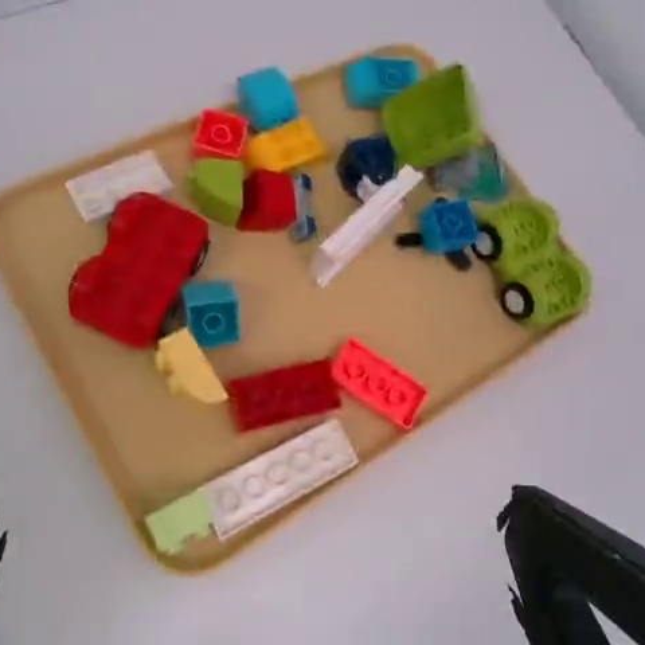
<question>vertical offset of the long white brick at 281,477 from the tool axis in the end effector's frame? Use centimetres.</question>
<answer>Down: 14.6 cm</answer>
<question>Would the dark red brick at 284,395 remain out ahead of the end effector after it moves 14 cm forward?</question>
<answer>Yes</answer>
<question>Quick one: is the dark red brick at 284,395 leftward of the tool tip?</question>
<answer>No</answer>
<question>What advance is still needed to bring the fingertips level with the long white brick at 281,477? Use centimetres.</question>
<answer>Approx. 17.2 cm</answer>
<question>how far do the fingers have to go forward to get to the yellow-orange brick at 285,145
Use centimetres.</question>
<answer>Approx. 32.0 cm</answer>
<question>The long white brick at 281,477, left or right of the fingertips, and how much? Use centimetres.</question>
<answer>Right: 1.7 cm</answer>
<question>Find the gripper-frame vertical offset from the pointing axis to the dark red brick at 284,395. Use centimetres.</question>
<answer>Down: 10.3 cm</answer>
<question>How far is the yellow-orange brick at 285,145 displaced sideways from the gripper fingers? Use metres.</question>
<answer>Right: 0.023 m</answer>
